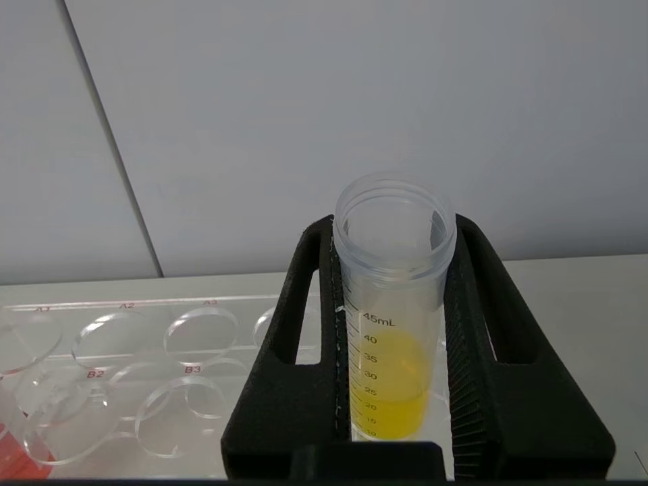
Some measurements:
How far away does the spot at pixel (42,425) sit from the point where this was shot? 0.232 metres
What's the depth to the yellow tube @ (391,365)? 0.122 metres
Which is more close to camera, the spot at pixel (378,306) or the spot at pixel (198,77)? the spot at pixel (378,306)
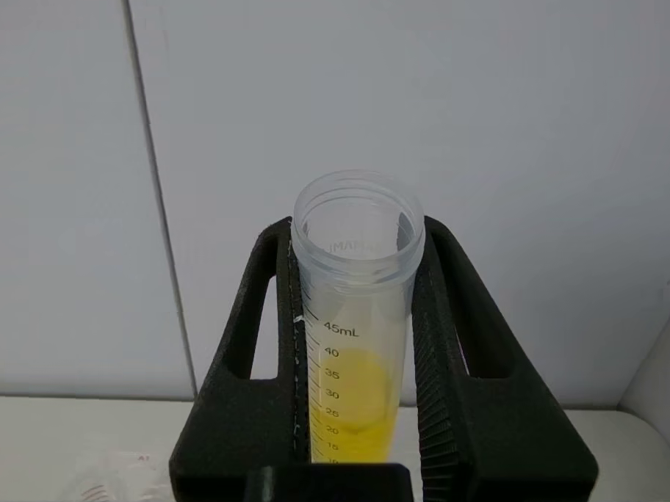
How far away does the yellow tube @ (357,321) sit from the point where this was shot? 0.111 metres
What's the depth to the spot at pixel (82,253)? 0.339 metres
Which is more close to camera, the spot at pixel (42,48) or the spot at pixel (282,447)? the spot at pixel (282,447)
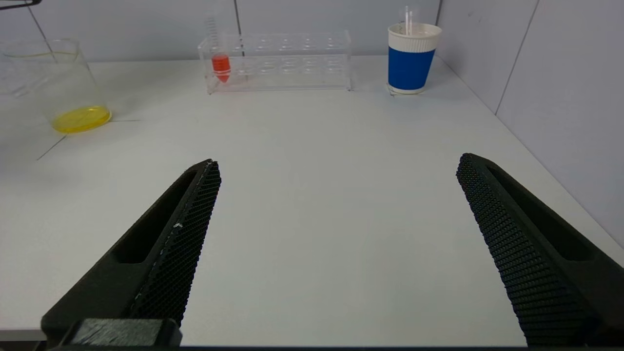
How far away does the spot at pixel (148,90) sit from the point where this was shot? 0.540 metres
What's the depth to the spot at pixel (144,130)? 0.432 metres
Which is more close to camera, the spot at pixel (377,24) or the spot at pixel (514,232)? the spot at pixel (514,232)
